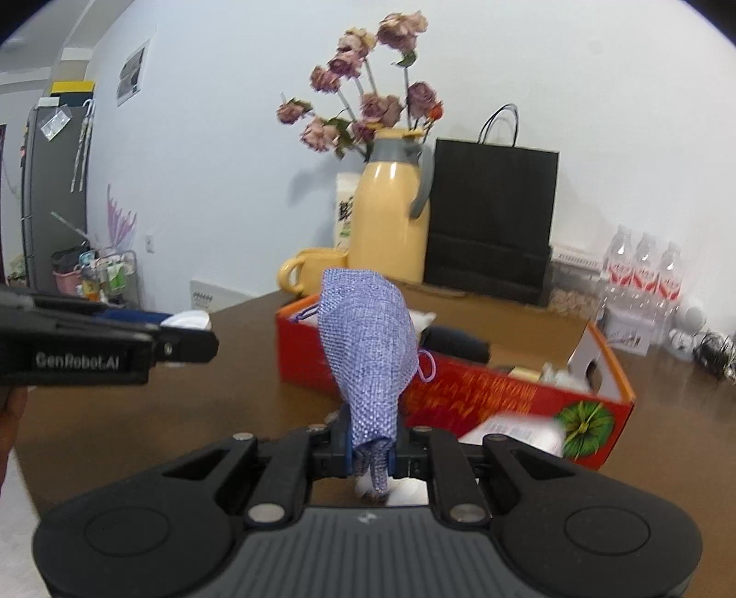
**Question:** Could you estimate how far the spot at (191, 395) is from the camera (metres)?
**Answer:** About 0.301 metres

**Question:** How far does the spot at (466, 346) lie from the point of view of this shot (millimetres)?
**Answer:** About 310 millimetres

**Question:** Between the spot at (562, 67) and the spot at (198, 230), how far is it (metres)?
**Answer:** About 1.285 metres

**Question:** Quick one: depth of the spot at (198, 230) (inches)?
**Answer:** About 45.6 inches

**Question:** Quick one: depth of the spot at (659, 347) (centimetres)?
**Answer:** About 53.5 centimetres

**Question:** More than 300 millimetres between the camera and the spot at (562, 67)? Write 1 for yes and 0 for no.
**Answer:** 1

